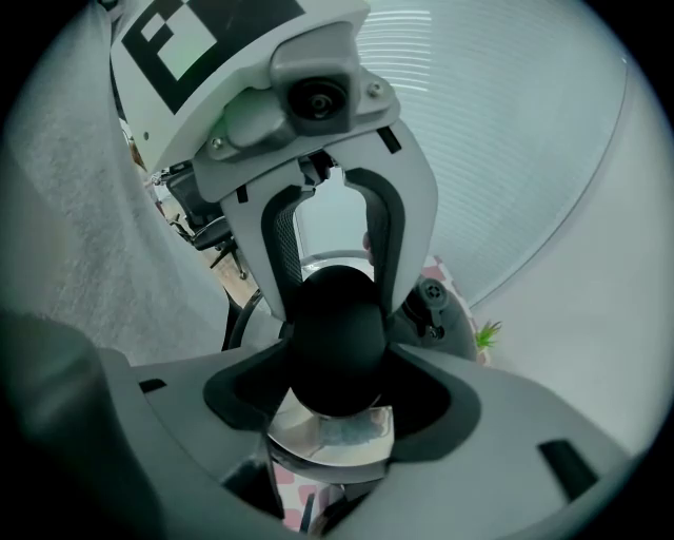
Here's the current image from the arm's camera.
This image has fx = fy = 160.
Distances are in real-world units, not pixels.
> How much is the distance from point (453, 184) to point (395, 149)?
Straight line: 453 millimeters.
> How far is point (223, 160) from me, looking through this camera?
Maybe 70 millimeters.
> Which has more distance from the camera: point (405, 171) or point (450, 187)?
My answer is point (450, 187).
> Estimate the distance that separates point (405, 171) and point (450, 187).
Estimated: 454 millimeters.
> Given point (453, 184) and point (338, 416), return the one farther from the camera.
That would be point (453, 184).
